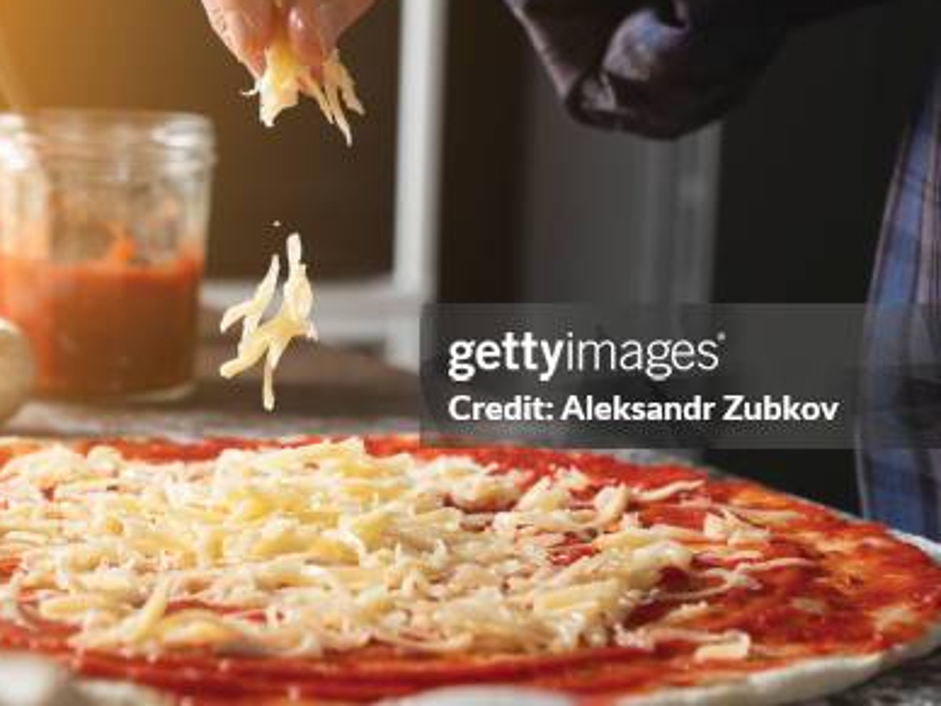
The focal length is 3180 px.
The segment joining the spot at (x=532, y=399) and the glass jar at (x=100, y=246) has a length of 149 millimetres.
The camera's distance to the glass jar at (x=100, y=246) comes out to 1038 millimetres.
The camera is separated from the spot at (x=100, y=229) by 1040 millimetres.
